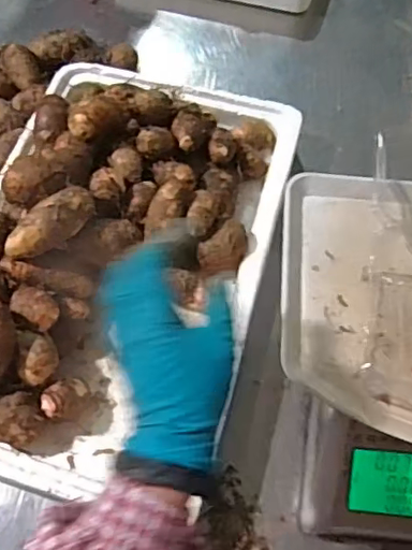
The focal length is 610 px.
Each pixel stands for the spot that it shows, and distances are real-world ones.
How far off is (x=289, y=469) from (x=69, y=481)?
196mm

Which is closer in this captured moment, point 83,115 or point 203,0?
point 83,115

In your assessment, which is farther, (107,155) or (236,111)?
(236,111)

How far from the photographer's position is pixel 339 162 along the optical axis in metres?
0.718

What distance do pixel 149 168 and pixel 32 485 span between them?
0.312m

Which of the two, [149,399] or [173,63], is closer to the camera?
[149,399]

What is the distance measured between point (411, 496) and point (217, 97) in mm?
463

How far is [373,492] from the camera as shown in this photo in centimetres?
50.3

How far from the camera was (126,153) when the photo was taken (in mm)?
593

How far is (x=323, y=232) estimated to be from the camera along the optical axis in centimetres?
53.5

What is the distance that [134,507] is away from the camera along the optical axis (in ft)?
1.047

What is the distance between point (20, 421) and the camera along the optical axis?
50.5 centimetres

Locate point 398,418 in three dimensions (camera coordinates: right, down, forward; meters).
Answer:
(0.140, 0.104, 0.459)

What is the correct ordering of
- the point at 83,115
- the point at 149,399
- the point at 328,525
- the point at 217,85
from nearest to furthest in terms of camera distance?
1. the point at 149,399
2. the point at 328,525
3. the point at 83,115
4. the point at 217,85

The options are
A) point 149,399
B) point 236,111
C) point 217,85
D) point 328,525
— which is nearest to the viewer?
point 149,399

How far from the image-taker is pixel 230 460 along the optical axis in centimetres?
55.4

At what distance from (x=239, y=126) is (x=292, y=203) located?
0.622ft

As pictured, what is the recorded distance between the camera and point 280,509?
0.540m

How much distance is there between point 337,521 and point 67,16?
0.721 meters

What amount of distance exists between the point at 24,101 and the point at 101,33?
0.573 feet

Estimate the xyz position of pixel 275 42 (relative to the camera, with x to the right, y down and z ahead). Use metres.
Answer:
(0.094, -0.318, 0.821)

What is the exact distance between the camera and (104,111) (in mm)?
581

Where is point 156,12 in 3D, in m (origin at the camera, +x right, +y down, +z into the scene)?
(-0.071, -0.374, 0.844)
